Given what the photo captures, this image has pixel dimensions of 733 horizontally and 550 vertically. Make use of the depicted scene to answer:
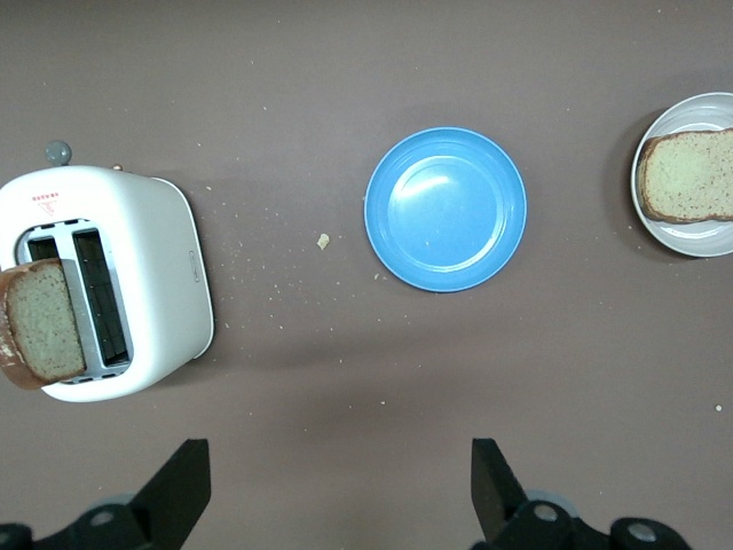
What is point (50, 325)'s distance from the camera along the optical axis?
1.253 ft

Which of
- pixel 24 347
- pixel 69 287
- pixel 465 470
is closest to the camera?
pixel 24 347

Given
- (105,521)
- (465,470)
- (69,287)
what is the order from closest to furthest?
(105,521), (69,287), (465,470)

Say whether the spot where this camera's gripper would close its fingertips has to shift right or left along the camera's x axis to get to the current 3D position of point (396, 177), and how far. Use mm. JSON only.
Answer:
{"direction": "right", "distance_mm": 43}

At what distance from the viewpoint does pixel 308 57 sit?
0.542 meters

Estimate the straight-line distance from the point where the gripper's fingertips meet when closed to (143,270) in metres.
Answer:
0.330

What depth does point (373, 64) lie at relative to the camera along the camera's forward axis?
0.544 meters

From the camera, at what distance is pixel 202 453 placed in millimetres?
145

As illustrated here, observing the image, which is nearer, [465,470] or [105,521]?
[105,521]

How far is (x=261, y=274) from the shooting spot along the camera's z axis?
569 millimetres

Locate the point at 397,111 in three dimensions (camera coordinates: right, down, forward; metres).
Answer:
(0.035, -0.209, 0.551)

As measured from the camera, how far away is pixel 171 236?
47.5 cm

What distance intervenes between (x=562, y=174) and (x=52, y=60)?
64.8 cm

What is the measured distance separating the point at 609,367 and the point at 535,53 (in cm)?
41.6

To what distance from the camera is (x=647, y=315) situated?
58.2 centimetres

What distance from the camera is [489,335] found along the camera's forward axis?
582 millimetres

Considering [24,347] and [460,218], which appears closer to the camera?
[24,347]

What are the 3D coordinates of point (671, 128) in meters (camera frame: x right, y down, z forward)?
(0.379, -0.190, 0.552)

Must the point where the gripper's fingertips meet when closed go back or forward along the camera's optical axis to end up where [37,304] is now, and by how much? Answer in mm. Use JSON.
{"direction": "forward", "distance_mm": 207}

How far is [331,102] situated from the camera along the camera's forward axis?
1.799 ft

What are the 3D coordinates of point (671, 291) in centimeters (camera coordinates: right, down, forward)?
(39.7, 1.5, 58.0)

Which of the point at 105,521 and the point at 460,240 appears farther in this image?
the point at 460,240

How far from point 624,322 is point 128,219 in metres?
0.597

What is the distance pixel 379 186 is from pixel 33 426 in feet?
1.822

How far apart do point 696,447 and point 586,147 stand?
0.434 meters

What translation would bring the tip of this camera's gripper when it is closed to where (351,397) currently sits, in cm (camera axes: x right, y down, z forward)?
(-1.5, 9.3, 42.3)

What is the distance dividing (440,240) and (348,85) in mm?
222
